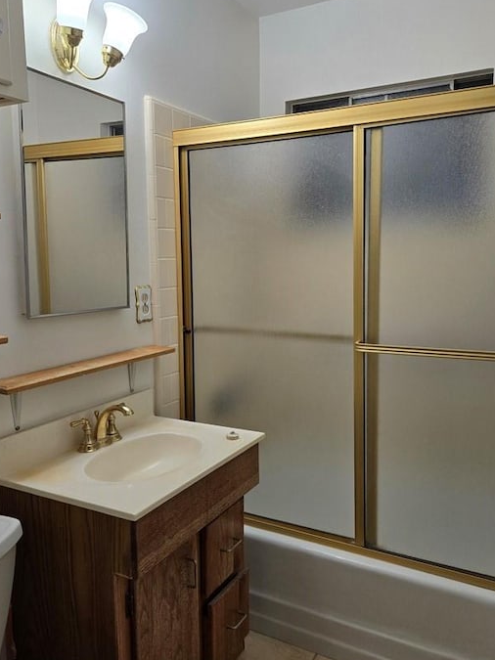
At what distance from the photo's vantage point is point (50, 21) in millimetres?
1663

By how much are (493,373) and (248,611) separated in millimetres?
1198

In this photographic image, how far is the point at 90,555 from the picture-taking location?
57.9 inches

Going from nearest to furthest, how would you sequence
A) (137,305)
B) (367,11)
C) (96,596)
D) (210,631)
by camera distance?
(96,596) → (210,631) → (137,305) → (367,11)

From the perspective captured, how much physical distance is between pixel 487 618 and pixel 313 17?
8.53 ft

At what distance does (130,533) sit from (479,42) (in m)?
2.32

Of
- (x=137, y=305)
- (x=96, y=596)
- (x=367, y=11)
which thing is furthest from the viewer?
(x=367, y=11)

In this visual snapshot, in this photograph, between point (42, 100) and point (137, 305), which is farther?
point (137, 305)

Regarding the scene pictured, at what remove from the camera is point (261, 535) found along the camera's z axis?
2197 millimetres

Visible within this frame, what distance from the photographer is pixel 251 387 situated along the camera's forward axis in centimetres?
228

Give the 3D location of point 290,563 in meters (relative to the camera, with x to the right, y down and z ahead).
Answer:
(0.16, 0.88, 2.13)

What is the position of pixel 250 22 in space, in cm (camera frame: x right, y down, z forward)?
(2, -151, 271)

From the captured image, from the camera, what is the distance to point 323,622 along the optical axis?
2072 millimetres

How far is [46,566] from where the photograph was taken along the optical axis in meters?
1.55

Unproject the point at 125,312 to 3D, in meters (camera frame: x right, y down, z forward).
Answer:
(-0.44, -0.06, 2.04)

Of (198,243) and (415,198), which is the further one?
(198,243)

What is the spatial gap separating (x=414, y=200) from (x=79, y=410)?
4.29 feet

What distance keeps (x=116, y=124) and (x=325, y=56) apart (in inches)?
48.7

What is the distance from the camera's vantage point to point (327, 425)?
2.13 m

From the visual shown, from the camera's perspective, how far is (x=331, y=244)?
204cm

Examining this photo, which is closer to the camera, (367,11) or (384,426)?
(384,426)

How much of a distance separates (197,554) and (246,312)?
0.94 m

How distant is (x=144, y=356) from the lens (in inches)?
79.2
